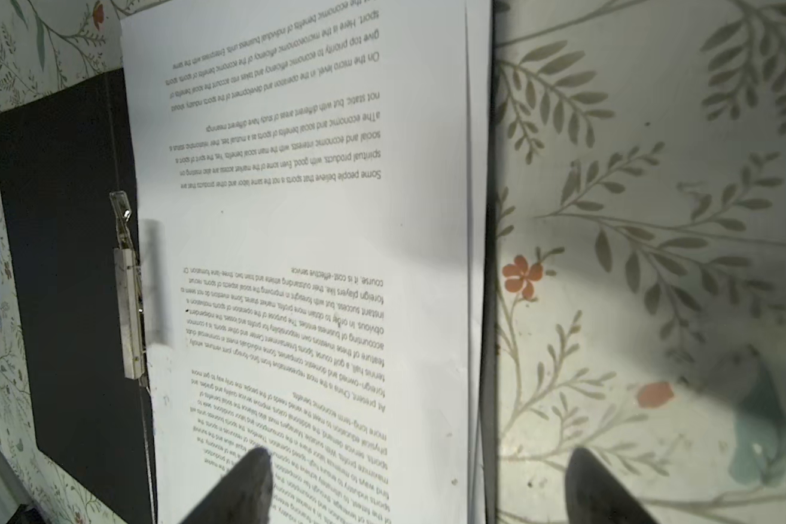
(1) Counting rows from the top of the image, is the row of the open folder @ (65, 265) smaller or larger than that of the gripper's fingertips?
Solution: smaller
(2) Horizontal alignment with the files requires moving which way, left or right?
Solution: left
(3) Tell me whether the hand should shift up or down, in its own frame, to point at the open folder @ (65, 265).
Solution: down
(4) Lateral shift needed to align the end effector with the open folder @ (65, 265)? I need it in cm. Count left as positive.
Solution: 28.0
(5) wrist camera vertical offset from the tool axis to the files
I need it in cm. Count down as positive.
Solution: -2.0
